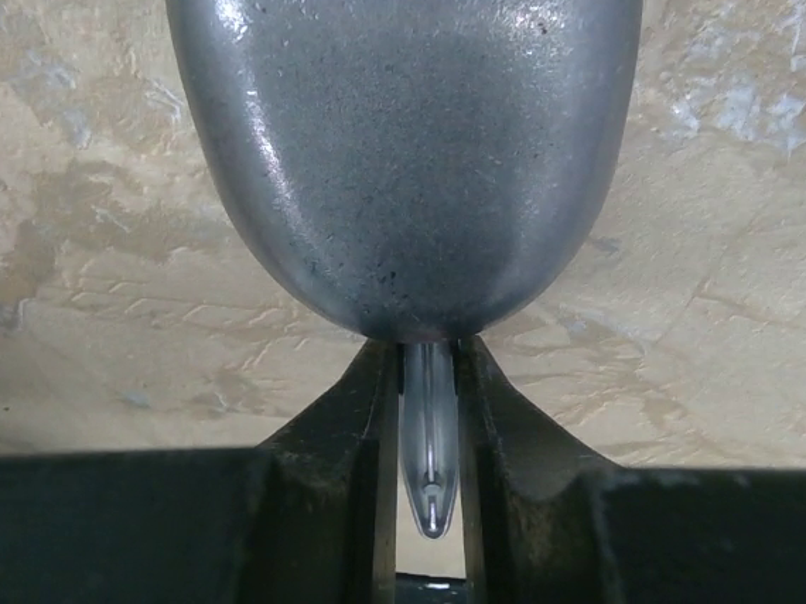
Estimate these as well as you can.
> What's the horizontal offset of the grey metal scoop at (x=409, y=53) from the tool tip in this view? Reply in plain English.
Estimate: 0.002 m to the left.
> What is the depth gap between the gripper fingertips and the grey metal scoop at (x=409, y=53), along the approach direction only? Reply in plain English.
I'd say 0.006 m.
